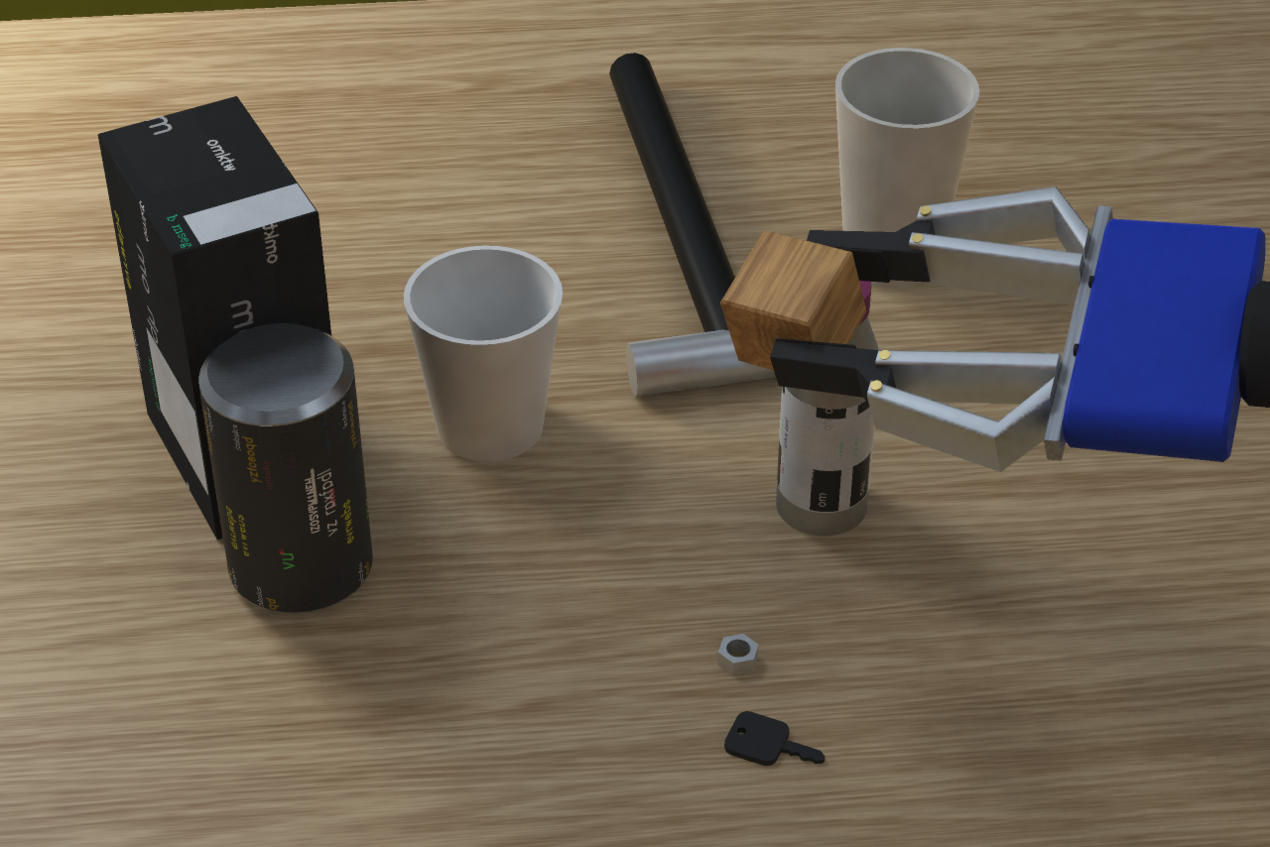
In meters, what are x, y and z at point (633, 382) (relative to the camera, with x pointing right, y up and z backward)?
(-0.001, 0.020, -1.199)

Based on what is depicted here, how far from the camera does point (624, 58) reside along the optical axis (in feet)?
4.553

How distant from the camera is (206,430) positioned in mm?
1043

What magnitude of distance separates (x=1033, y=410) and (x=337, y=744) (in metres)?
0.334

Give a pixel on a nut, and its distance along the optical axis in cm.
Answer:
[738, 647], 107.2 cm

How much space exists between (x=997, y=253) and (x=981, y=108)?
0.449m

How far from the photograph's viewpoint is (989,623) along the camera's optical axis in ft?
3.570

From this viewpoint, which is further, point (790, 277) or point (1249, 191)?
point (1249, 191)

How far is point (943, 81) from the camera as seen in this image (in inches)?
48.86

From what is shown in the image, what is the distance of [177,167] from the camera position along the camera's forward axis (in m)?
1.062

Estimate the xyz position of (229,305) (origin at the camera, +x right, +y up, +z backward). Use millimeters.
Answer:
(-175, 51, -1046)

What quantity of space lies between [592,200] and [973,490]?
29.7cm

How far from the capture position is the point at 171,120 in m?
1.089

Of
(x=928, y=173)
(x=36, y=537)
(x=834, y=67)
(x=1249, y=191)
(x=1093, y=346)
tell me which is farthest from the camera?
(x=834, y=67)

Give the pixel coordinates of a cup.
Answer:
(901, 154)

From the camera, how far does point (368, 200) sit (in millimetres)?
1326

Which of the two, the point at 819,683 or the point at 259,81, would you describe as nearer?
the point at 819,683

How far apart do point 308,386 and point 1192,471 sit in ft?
1.417

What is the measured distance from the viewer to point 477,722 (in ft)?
3.424
